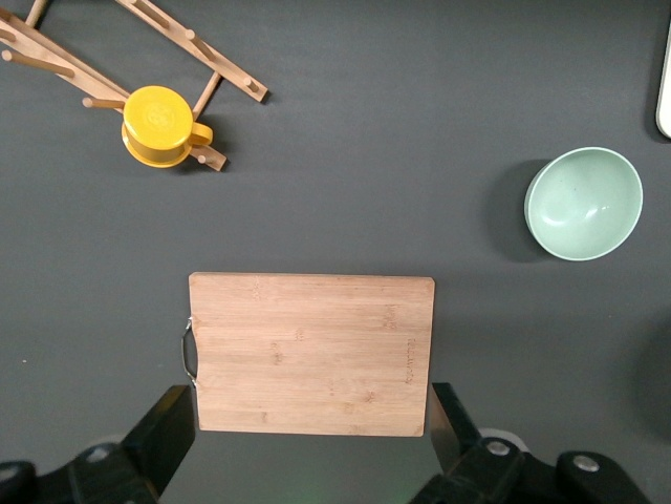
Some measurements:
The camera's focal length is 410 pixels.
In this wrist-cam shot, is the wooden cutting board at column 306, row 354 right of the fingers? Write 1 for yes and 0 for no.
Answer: 0
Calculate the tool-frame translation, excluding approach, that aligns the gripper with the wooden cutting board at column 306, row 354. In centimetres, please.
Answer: left 3.5 / down 10.9
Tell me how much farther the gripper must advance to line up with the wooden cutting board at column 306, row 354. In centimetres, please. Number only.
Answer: 39.5
